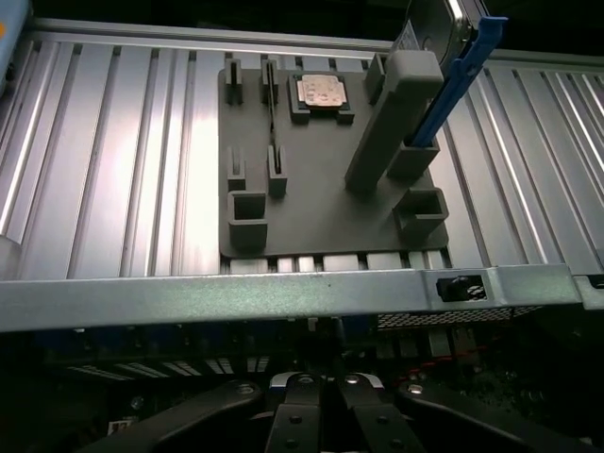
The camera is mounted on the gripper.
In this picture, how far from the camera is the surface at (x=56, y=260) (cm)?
Its depth is about 29.4cm.

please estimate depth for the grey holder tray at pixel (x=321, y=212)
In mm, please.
Maybe 342mm.

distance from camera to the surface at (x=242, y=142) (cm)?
36.5cm or so.

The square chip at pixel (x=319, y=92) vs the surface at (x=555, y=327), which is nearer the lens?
Closer: the surface at (x=555, y=327)

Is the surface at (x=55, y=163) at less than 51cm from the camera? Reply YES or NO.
YES

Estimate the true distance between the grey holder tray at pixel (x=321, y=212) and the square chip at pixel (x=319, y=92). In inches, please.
approx 5.3in

